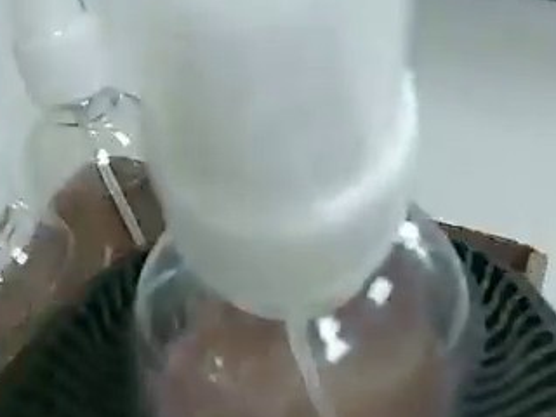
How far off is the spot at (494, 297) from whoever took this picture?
4.3 in.
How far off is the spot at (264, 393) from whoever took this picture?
3.9 in.
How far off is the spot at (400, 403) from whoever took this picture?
4.0 in.
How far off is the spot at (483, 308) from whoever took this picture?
4.3 in.
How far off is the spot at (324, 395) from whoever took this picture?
3.9 in.
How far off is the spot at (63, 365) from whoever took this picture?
4.0 in.
